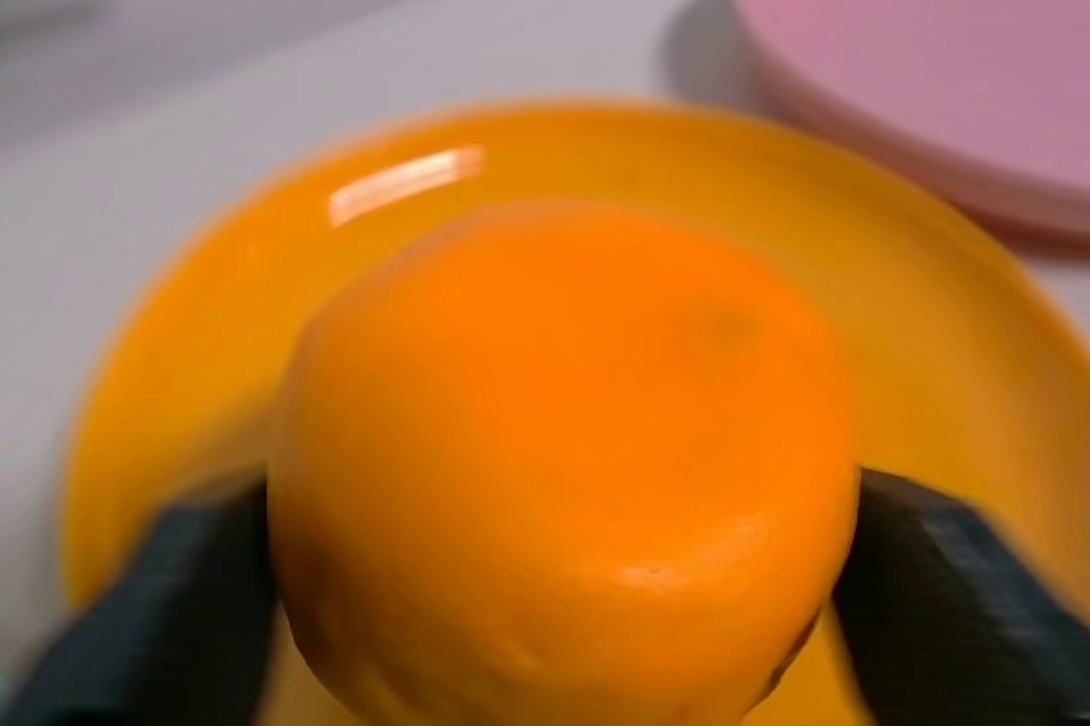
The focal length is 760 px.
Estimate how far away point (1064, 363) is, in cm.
15.1
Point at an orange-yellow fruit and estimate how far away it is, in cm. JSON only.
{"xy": [565, 492], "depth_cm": 6.8}
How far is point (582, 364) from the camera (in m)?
0.08
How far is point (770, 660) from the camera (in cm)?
7.2
